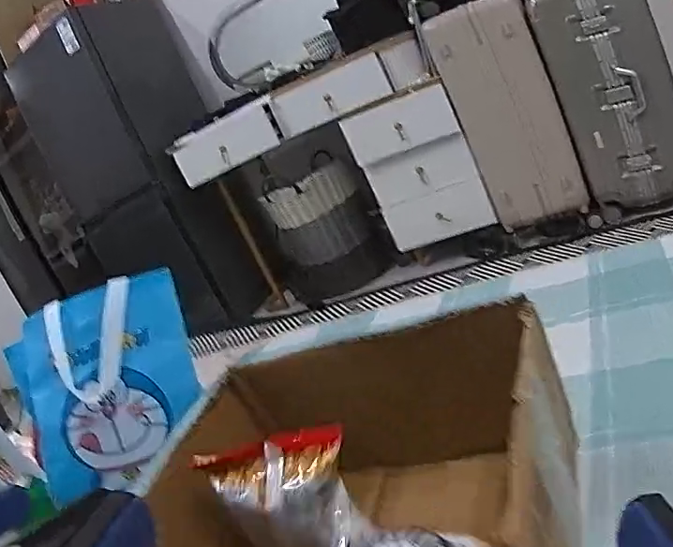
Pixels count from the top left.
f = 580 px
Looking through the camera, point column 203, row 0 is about 2.46 metres away.
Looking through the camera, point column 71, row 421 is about 0.65 metres away.
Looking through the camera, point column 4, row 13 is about 2.33 metres away.
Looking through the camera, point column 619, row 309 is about 0.41 metres away.
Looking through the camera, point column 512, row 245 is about 1.91 metres away.
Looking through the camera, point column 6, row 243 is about 2.95 metres away.
